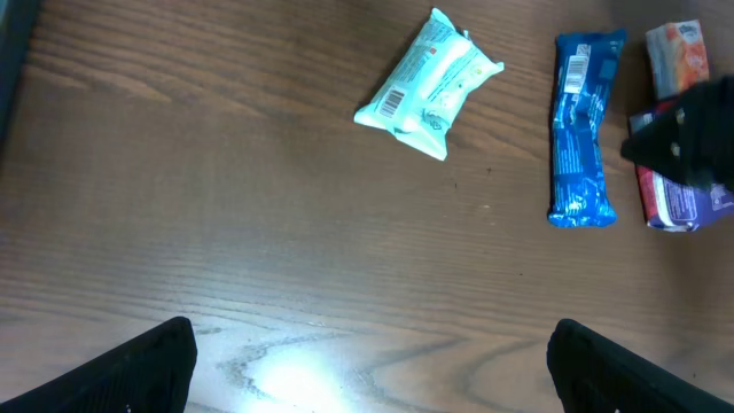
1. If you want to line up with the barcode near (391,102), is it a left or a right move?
right
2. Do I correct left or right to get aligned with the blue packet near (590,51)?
right
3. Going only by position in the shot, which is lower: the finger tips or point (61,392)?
point (61,392)
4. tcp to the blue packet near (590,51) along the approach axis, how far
31.7 cm
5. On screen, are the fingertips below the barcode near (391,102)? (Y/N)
Y
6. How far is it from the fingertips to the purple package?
40.1 cm
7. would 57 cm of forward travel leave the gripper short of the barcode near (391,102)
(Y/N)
N
